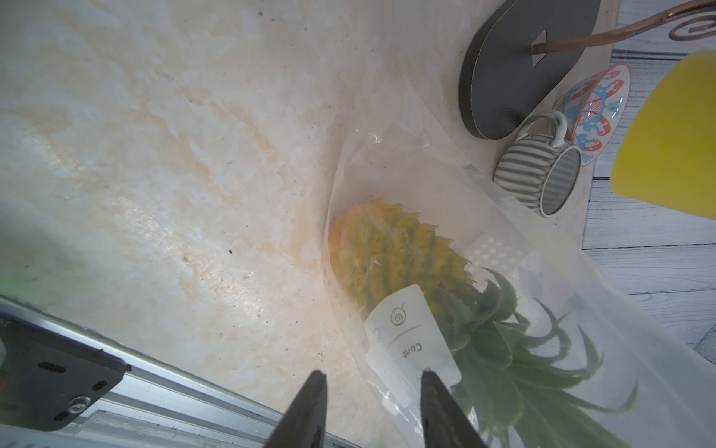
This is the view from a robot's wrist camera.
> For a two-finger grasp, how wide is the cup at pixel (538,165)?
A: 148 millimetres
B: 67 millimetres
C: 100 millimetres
C
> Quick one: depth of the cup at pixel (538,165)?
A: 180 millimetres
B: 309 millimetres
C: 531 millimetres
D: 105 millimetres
B
